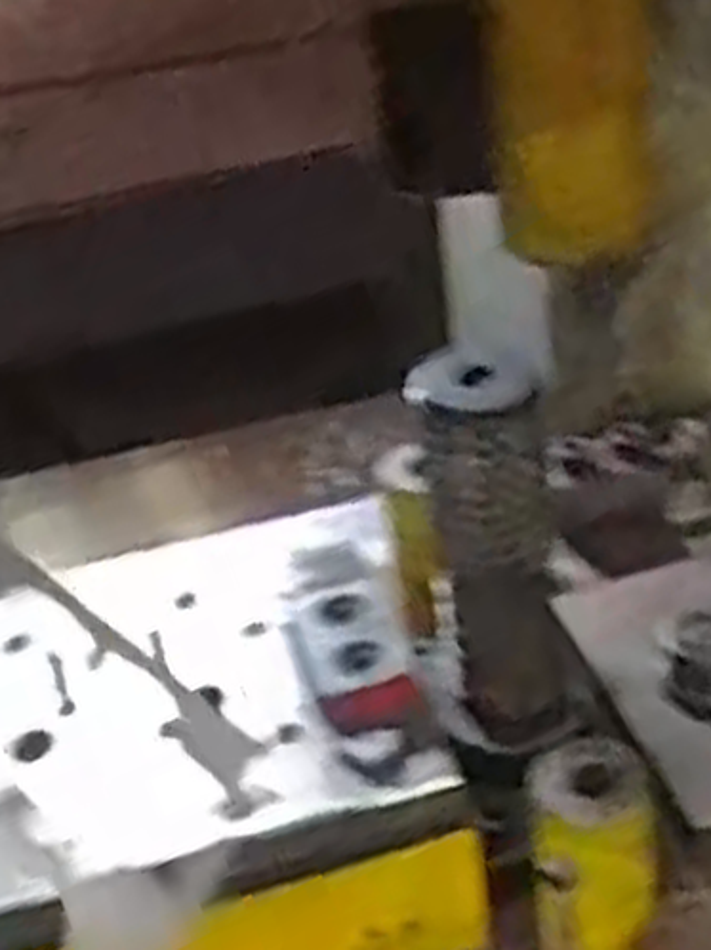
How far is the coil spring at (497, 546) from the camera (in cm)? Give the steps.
Edges: (456, 344), (523, 749)
Actual size ≈ 15.5 cm
Size in the image = √((523 − 456)² + (749 − 344)²) = 411 px
Focal length ≈ 1500 px
Depth = focal length × actual size ÷ size in the image = 1500 × 15.5 ÷ 411 = 56.6 cm
